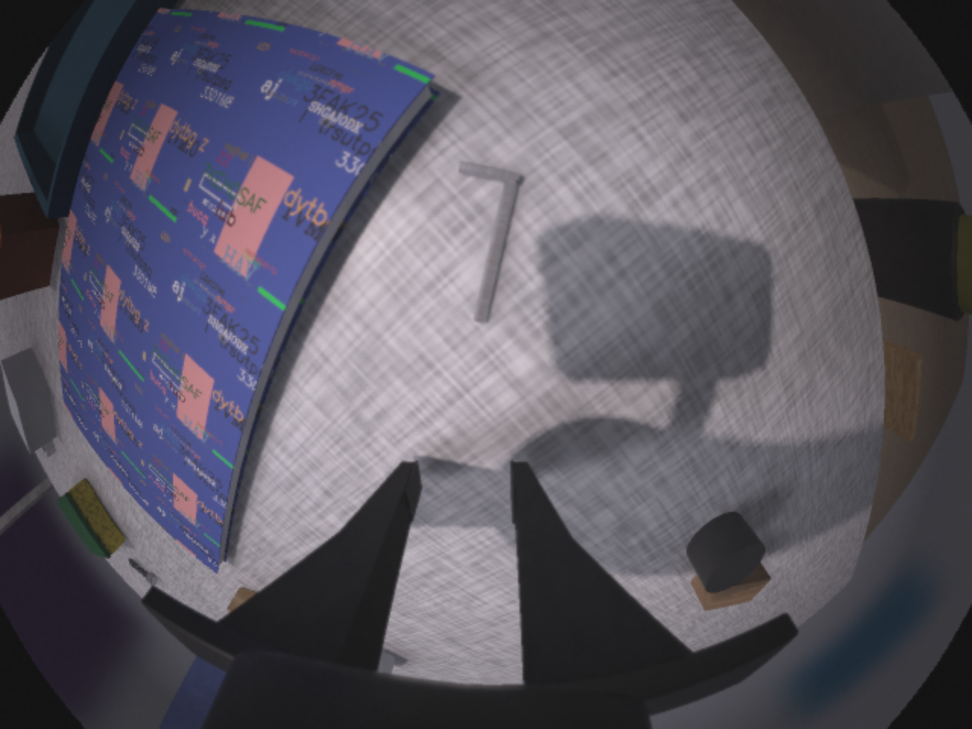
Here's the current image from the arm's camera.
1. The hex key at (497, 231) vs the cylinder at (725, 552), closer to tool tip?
the hex key
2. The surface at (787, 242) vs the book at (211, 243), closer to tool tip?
the book at (211, 243)
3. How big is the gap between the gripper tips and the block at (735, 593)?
15.2 centimetres
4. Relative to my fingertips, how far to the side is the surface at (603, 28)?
right 4.2 centimetres
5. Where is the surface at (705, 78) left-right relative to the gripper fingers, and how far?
right 7.6 centimetres
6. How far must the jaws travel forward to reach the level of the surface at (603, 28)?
0.6 centimetres
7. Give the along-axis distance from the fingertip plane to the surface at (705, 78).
0.6 centimetres
